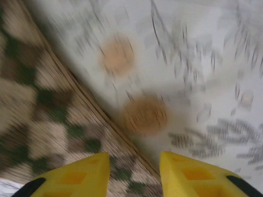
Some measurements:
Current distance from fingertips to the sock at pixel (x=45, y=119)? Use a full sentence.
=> The sock at pixel (x=45, y=119) sits 0.06 m from the gripper's fingertips.
